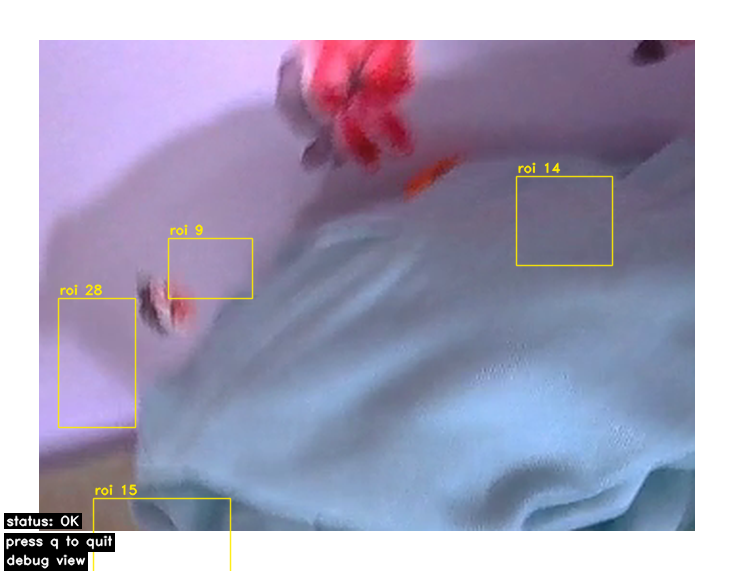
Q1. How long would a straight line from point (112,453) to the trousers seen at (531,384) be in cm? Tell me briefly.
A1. About 39 cm.

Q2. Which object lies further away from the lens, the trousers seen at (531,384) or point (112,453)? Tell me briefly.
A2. Point (112,453) sits farther back.

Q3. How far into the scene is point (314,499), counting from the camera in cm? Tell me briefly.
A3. Roughly 29 cm.

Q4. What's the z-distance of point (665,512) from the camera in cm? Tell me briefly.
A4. Roughly 30 cm.

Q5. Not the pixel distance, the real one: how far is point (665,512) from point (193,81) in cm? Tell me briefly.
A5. I get 34 cm.

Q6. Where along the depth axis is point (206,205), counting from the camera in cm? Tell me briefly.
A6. 49 cm, roughly.

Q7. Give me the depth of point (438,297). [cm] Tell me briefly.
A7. 30 cm from the camera.

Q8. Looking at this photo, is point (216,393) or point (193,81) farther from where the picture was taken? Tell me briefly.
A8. Farther: point (193,81)

